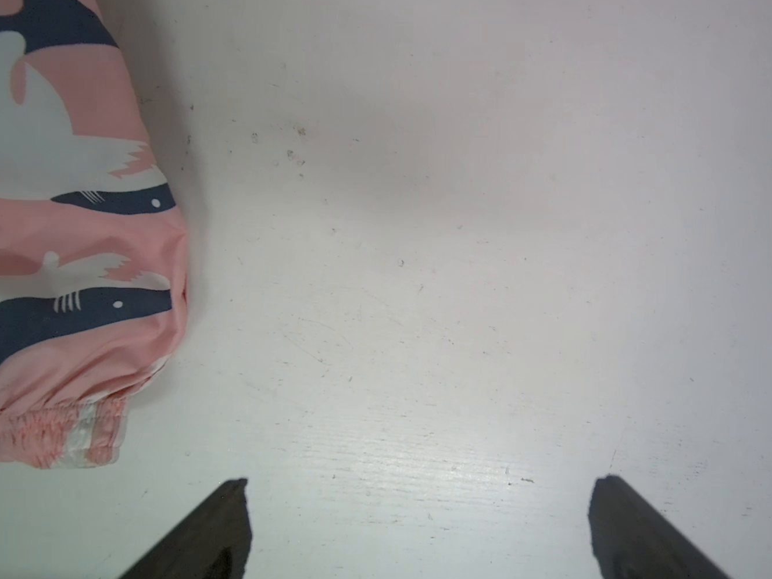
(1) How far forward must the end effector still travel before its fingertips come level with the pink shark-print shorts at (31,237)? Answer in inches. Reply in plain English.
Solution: 4.9 inches or so.
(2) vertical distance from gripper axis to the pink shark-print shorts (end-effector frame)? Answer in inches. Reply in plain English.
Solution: Looks like 0.5 inches up.
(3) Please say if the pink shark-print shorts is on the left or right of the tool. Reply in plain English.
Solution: My answer: left.
